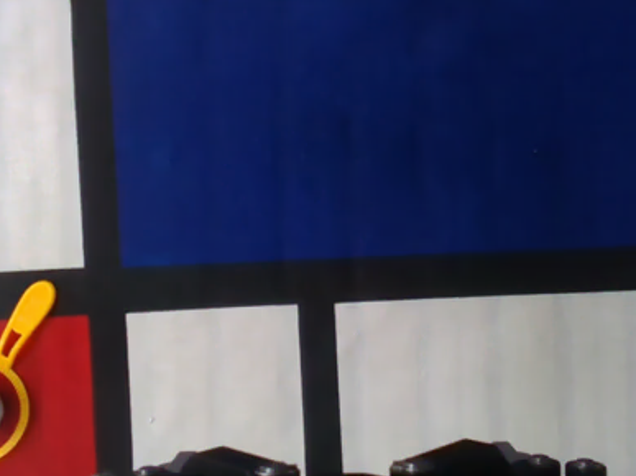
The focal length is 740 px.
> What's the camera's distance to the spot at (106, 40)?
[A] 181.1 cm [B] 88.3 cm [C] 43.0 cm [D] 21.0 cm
[C]
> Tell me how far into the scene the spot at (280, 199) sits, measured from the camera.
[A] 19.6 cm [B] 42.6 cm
[B]
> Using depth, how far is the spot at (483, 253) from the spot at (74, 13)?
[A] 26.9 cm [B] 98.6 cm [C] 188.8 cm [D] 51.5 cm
[A]
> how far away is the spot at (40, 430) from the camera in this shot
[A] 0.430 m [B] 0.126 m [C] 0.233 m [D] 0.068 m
[A]
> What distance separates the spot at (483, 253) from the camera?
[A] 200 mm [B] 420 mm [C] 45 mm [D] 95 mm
[B]
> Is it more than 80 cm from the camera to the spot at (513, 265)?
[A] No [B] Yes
[A]
